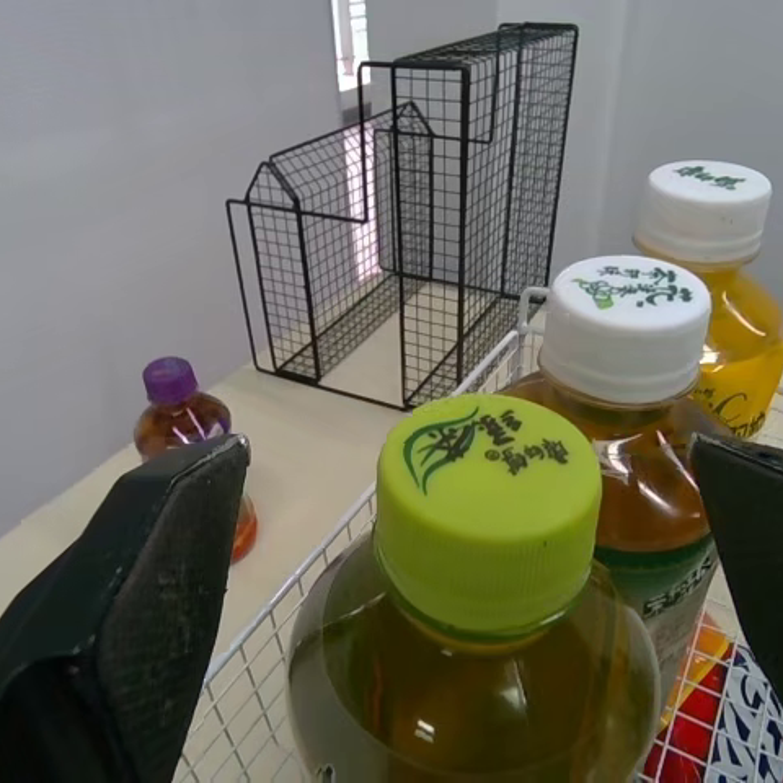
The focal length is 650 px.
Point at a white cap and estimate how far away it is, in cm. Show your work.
Position in the image: (628, 317)
Edges: (546, 316), (704, 342)
Apparent size = sqrt((704 - 546)^2 + (342 - 316)^2) = 160 px
True size ≈ 2.9 cm
Depth = focal length * true size / apparent size = 650 * 2.9 / 160 = 11.8 cm
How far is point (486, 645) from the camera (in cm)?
8.6
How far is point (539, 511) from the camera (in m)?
0.078
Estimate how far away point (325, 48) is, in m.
0.837
